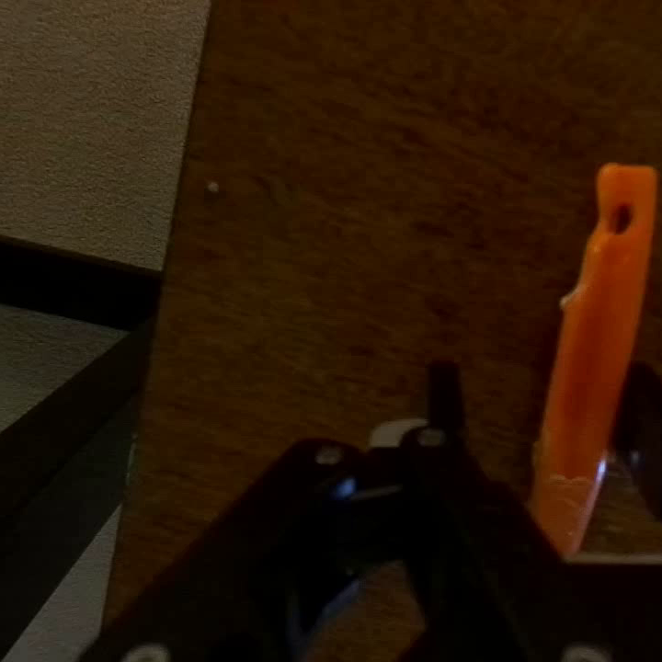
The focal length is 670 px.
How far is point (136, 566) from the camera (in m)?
0.19
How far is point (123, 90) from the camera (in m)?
0.83
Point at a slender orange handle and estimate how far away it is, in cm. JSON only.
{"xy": [603, 323], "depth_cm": 15.8}
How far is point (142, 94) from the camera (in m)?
0.83
